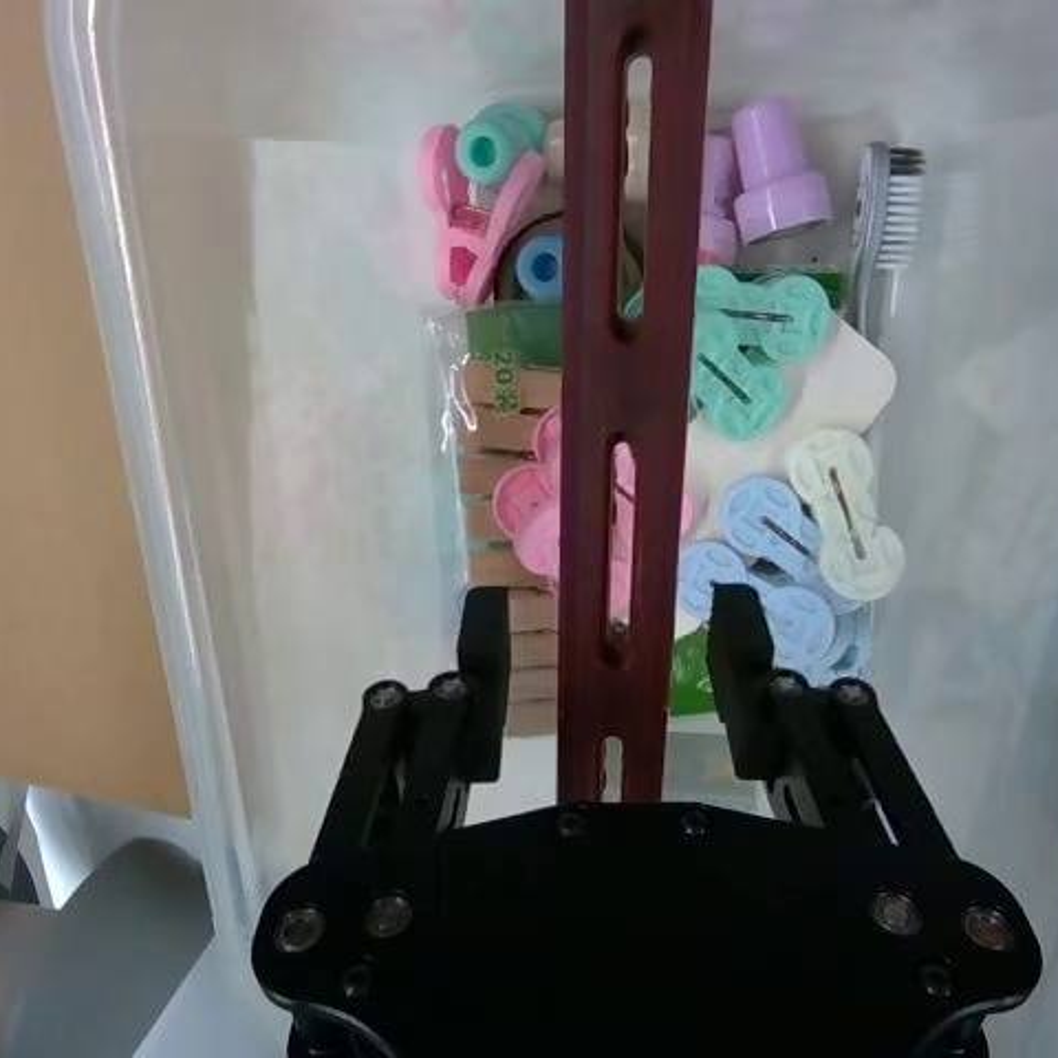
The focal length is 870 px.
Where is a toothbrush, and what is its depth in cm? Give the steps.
Location: (891, 170)
Endpoints: (852, 238), (913, 247)
Span in the image = √((913 − 852)² + (247 − 238)²) = 62 px
Physical span ≈ 1.9 cm
Distance from the camera = focal length × physical span / span in the image = 870 × 1.9 / 62 = 26.7 cm
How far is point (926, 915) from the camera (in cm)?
10.8
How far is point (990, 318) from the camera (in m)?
0.258
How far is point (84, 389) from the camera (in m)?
0.372
